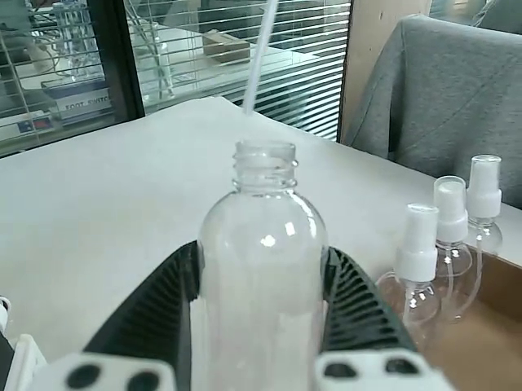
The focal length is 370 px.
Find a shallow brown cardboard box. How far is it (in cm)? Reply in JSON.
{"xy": [477, 350], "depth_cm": 30.4}
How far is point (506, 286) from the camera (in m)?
0.316
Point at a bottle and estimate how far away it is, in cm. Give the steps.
Pixel: (263, 248)
Opposite edges: (201, 265), (320, 265)
Span in pixels = 320 − 201 = 119 px
True span ≈ 4.0 cm
Depth = focal length × true span / span in pixels = 370 × 4.0 / 119 = 12.4 cm
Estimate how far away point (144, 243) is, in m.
0.404
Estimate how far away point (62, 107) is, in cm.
72.2
